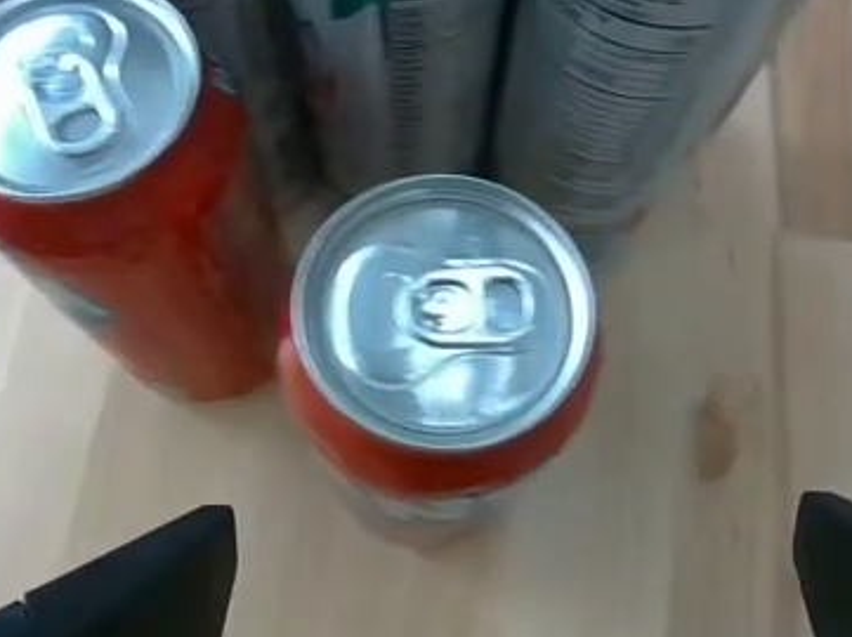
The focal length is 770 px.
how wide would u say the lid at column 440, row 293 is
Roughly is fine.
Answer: ~6 centimeters
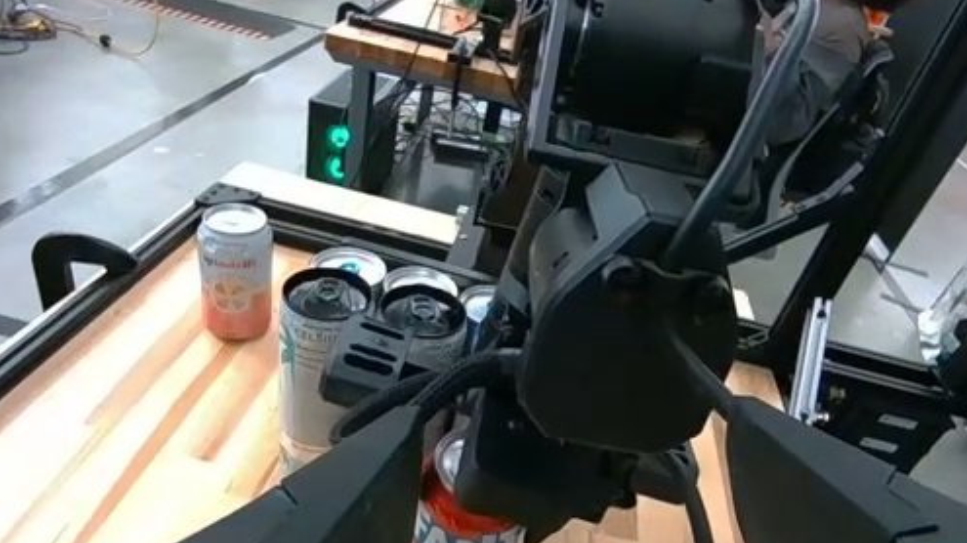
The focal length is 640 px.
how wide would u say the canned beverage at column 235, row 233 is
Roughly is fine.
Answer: ~6 centimeters
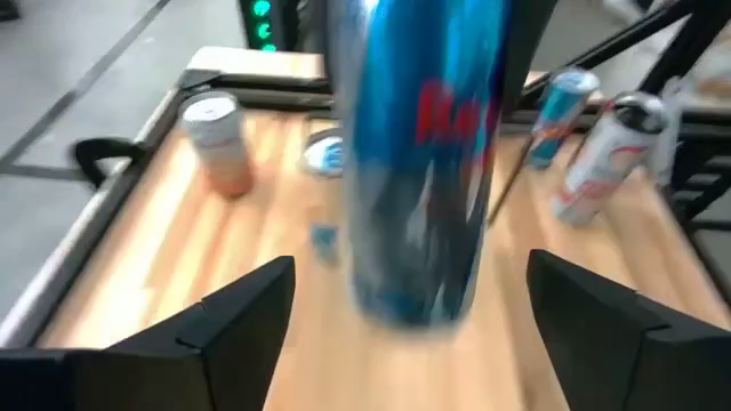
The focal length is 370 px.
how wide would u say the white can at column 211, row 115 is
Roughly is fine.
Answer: ~6 centimeters
